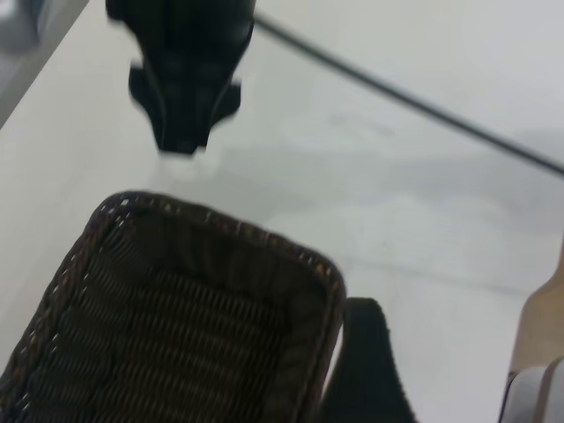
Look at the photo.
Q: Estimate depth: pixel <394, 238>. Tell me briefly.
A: Approximately 53.2 centimetres.
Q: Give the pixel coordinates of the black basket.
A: <176, 326>
